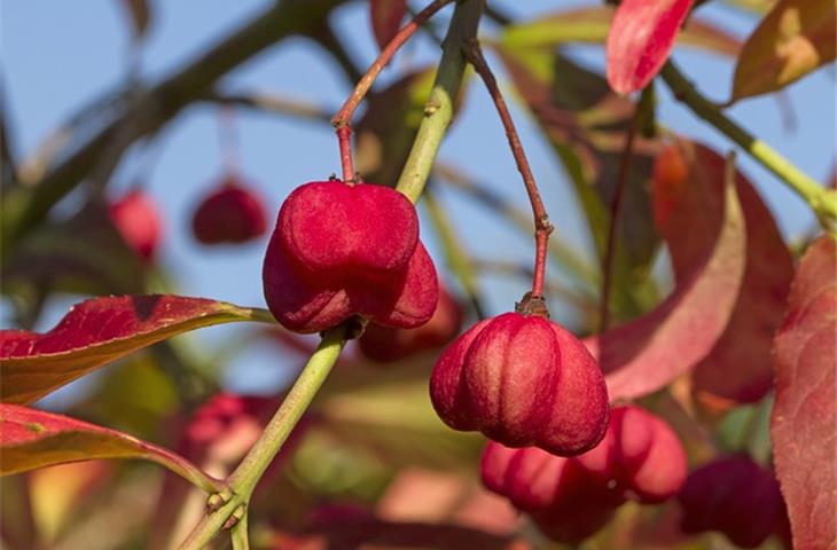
Can I get the width of the red seed capsule located at [347, 259], in mm? Just the number. Answer: 13
Please, the length of the thin twig located at [522, 165], in mm? Just the number. Answer: 22
how far away is the red seed capsule located at [347, 259] from the camera in this shot
(Unit: mm) Just the number. Answer: 199
